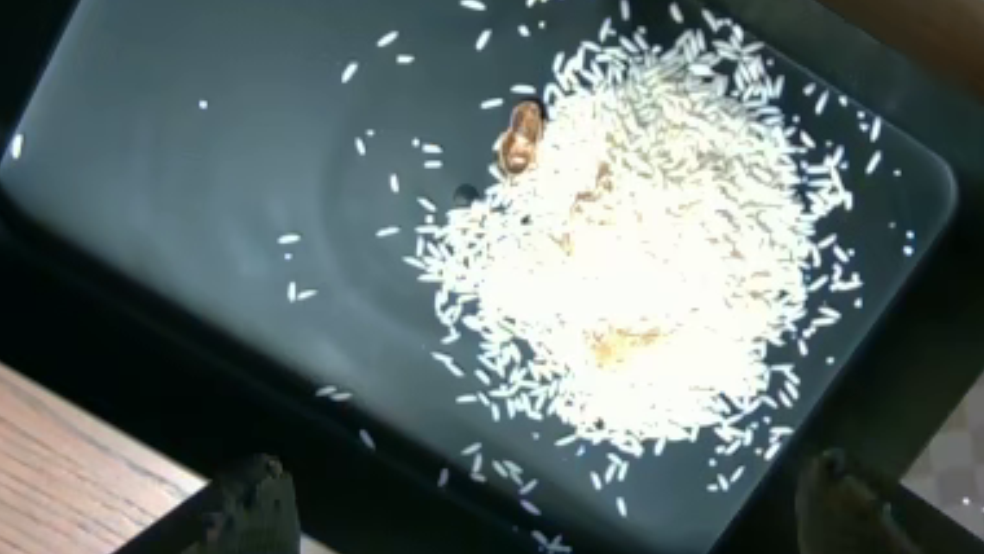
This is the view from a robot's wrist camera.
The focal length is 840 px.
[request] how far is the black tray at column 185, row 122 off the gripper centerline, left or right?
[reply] Left by 0.103 m.
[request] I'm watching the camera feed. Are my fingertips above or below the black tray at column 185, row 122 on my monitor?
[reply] Below.
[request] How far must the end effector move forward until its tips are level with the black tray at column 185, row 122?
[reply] 0.159 m.
